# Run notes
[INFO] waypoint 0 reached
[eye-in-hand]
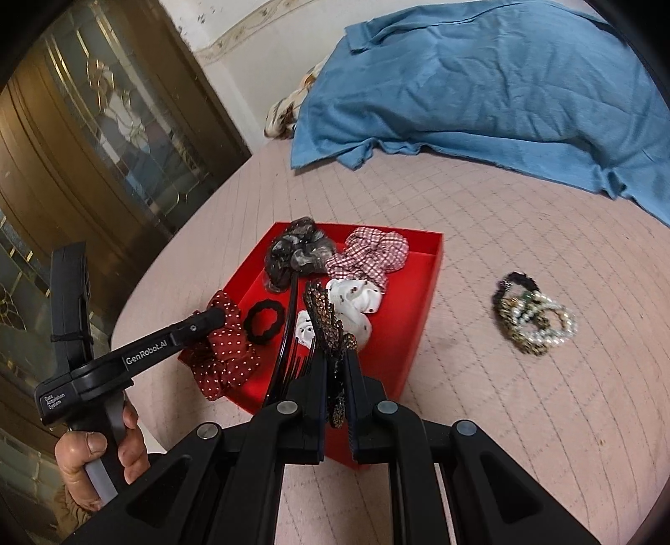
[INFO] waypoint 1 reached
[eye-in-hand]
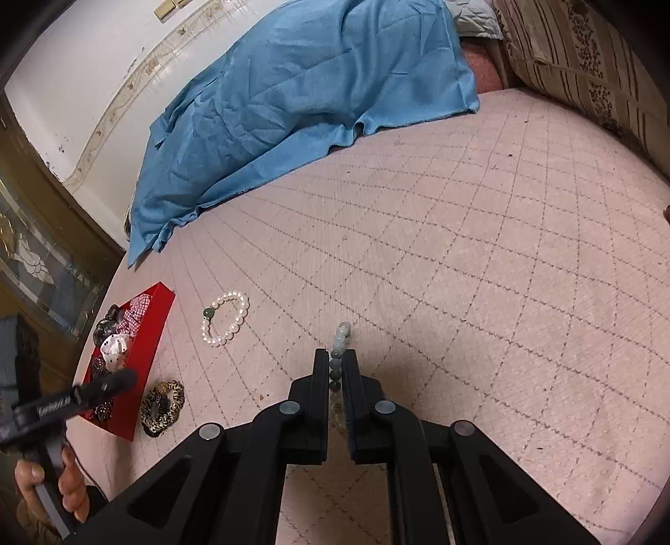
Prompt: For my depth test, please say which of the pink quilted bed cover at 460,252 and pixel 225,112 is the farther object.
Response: pixel 225,112

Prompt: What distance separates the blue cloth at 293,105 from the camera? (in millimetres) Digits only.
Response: 382

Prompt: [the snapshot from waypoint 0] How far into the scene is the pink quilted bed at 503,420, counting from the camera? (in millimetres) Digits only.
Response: 154

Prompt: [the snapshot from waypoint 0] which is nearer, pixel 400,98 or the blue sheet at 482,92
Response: blue sheet at 482,92

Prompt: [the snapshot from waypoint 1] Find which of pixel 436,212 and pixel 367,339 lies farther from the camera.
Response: pixel 436,212

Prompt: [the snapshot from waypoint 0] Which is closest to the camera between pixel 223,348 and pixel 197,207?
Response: pixel 223,348

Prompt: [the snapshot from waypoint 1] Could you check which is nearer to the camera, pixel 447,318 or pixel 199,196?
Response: pixel 447,318

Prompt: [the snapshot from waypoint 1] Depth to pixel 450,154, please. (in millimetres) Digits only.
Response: 251

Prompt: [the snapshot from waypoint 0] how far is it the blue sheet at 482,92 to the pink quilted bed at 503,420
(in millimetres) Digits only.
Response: 486

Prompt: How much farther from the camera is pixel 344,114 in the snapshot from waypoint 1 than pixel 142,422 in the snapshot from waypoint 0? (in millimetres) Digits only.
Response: 133

